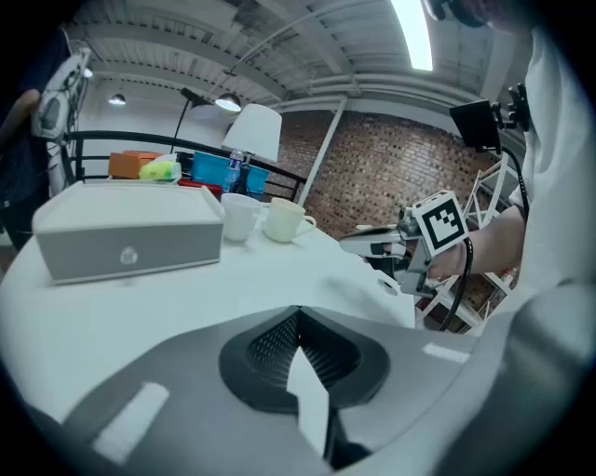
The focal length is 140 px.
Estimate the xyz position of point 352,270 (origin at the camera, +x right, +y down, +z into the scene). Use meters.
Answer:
(0.143, 0.085, 0.347)

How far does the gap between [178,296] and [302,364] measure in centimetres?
15.4

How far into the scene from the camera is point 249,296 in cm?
17.0

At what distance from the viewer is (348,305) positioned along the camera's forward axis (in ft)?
0.727

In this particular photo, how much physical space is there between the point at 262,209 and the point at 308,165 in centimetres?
223.7

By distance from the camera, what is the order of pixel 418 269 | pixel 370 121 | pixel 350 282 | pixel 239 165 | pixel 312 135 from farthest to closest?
pixel 312 135
pixel 370 121
pixel 239 165
pixel 350 282
pixel 418 269

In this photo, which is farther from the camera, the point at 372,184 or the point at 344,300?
the point at 372,184

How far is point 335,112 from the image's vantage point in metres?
1.945

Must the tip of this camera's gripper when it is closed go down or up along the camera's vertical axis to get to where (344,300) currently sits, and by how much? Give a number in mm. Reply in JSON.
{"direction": "down", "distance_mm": 58}

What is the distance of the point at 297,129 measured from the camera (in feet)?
8.127

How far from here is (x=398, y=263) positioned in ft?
0.693

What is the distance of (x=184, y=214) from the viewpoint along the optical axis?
0.144 meters

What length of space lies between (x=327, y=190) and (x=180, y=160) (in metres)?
1.955

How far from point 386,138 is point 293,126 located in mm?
1906

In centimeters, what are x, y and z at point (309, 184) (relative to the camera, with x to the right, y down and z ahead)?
(20.7, -91.3, 231.4)

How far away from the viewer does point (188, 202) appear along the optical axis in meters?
0.174

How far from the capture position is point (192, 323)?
0.108m

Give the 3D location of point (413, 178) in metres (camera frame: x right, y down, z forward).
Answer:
(1.468, -0.744, 1.400)

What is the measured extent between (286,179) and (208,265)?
2.675 metres

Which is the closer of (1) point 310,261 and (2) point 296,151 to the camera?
(1) point 310,261

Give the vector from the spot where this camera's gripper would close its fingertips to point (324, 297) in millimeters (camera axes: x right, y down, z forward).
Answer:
(37, 46, 111)

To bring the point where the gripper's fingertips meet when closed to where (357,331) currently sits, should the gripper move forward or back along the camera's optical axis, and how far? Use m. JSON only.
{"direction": "back", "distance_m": 0.043}

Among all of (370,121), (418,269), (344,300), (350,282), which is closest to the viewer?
(418,269)

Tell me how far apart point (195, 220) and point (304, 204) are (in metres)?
2.407

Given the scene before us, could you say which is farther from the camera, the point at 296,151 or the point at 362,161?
the point at 296,151

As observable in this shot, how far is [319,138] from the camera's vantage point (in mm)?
2194

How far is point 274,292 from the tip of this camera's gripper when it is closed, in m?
0.096
